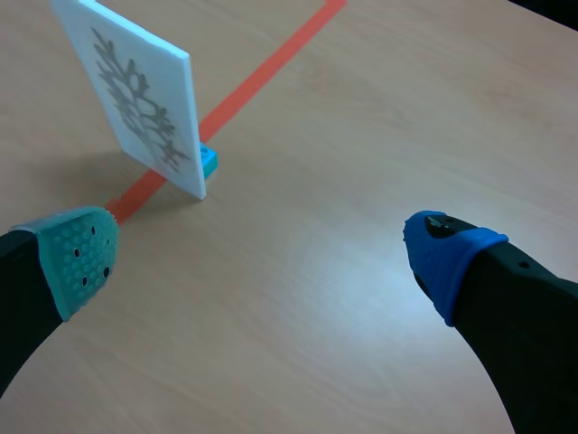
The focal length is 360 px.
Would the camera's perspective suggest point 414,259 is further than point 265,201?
No

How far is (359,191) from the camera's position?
0.331m

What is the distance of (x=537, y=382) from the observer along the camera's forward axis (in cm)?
6.7

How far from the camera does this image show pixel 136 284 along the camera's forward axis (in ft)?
0.900

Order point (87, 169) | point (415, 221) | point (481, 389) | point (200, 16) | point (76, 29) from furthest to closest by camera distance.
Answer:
point (200, 16) → point (87, 169) → point (481, 389) → point (76, 29) → point (415, 221)

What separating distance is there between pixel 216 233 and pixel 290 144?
0.115 m

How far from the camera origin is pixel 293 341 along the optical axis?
10.61 inches

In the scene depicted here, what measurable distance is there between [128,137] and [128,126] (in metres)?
0.021

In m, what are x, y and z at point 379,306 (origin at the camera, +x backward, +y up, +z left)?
(-0.288, -0.074, -0.069)

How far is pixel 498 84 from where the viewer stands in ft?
1.350

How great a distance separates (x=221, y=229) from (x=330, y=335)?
125 mm

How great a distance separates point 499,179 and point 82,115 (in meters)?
0.416

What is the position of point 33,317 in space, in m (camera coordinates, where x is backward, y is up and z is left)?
(-0.083, -0.024, 0.062)

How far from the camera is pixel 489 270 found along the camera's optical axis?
0.080m

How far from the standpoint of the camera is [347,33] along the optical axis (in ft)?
1.392

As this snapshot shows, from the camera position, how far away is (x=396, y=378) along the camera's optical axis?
266 mm

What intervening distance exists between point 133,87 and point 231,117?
13.9 centimetres

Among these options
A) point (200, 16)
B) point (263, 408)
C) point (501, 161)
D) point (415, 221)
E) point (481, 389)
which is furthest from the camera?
point (200, 16)

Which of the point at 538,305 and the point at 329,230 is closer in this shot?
the point at 538,305

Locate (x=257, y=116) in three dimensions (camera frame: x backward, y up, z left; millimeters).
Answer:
(-357, 100, 37)

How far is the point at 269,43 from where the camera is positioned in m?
0.404

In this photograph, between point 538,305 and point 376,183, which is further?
point 376,183

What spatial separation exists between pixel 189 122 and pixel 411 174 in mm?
220
